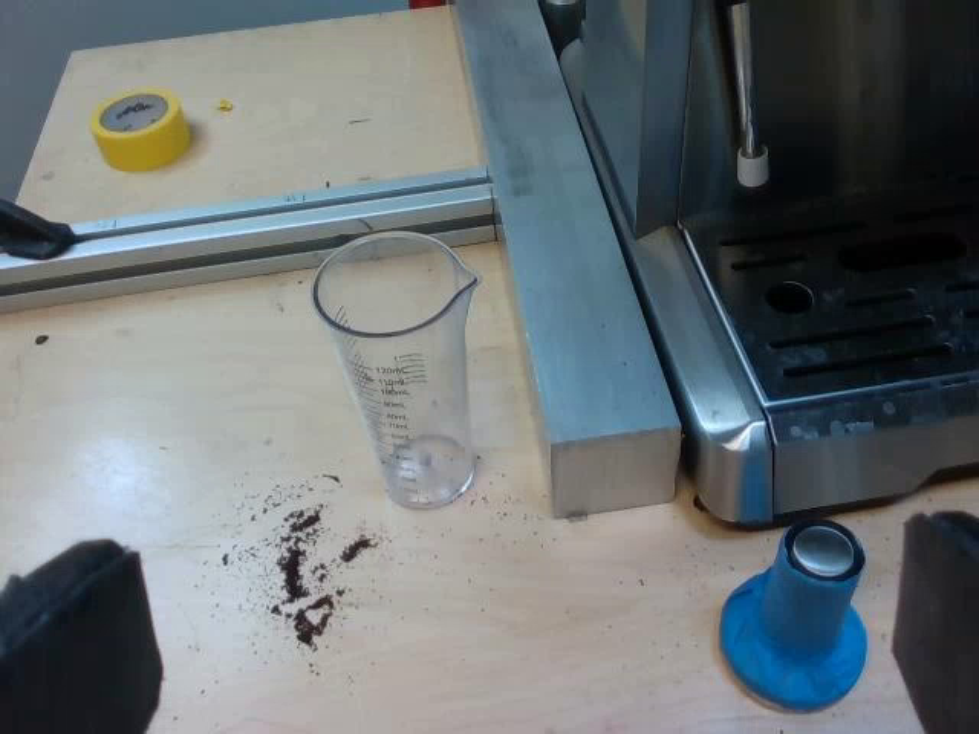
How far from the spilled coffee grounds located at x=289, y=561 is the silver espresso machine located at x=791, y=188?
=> Straight line: 0.269 metres.
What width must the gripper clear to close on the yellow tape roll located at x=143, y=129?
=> 0.052 metres or so.
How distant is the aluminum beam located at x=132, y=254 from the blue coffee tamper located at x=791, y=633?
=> approx 0.363 metres
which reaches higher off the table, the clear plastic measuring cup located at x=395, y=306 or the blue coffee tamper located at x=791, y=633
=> The clear plastic measuring cup is taller.
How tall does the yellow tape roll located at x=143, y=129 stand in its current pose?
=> It's 0.022 metres tall.
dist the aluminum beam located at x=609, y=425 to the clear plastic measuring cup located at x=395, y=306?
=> I'd say 0.094 metres.
